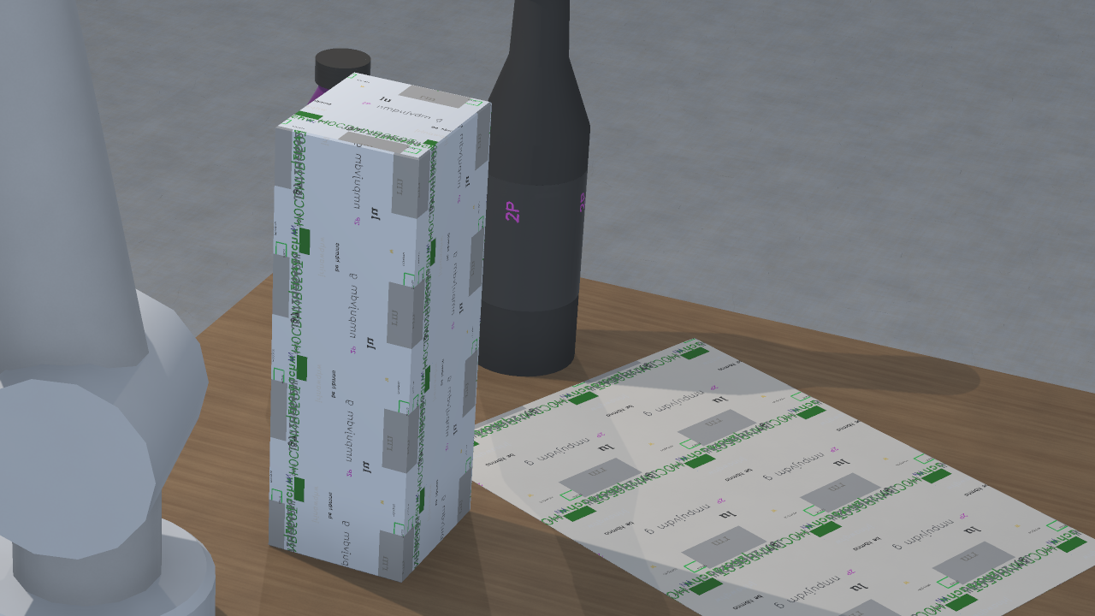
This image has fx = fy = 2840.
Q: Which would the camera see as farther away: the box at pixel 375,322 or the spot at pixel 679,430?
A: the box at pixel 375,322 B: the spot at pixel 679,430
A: B
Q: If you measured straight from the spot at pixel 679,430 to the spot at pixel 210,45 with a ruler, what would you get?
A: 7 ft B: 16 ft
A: A
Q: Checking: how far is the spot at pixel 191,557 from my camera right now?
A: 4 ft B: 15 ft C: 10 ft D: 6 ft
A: A
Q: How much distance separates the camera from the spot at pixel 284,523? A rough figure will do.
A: 5 ft
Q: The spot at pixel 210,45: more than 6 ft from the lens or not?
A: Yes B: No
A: A
